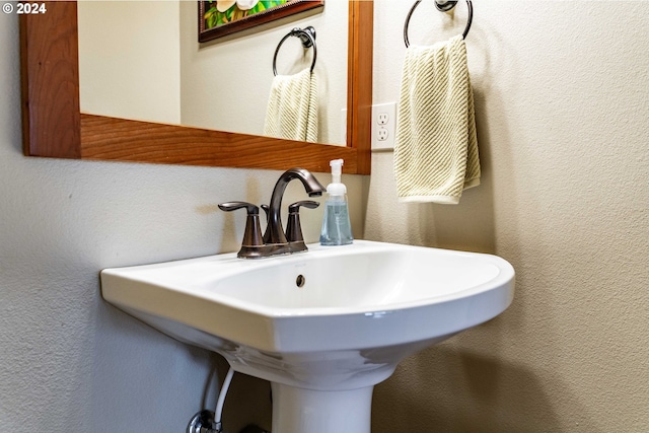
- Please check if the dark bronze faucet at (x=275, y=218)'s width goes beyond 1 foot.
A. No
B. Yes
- A
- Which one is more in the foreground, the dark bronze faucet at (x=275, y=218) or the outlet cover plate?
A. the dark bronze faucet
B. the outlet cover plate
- A
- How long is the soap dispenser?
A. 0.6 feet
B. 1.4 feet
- A
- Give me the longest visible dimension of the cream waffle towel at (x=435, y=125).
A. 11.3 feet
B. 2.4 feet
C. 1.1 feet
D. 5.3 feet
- C
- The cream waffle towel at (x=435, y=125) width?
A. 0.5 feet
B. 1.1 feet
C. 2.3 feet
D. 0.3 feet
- A
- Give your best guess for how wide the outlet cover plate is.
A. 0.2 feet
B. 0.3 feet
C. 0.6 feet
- A
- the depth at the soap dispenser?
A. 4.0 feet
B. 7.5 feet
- A
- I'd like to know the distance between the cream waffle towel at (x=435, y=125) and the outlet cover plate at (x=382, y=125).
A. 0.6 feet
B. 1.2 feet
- A
